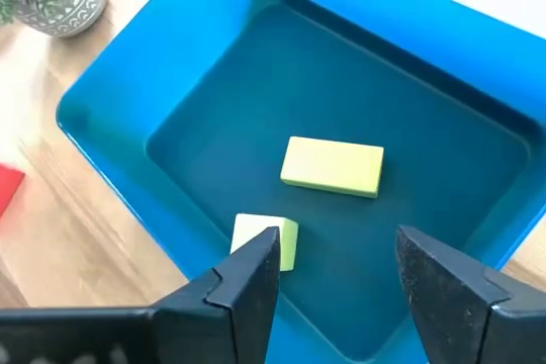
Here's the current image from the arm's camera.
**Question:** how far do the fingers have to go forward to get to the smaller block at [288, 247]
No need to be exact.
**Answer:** 3 in.

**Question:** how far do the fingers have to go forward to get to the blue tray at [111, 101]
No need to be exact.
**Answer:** 5 in.

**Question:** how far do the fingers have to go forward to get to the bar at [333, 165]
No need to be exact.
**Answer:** 4 in.

